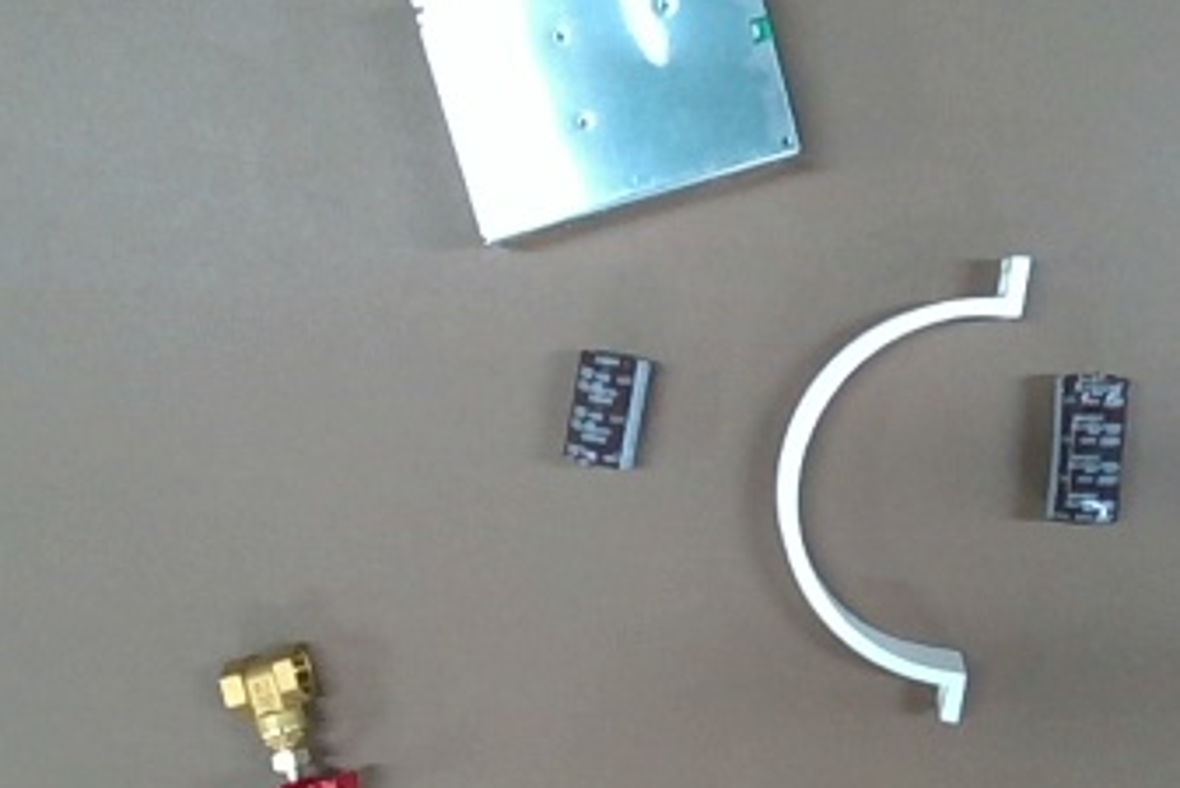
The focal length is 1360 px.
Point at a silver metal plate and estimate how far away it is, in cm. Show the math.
Pixel: (604, 68)
Edge pixels: (446, 118), (768, 24)
Apparent span = √((768 - 446)² + (118 - 24)²) = 335 px
True span ≈ 13.0 cm
Distance = focal length · true span / apparent span = 1360 · 13.0 / 335 = 52.8 cm
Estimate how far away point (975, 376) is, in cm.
58.6
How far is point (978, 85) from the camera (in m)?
0.562
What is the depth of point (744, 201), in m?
0.572
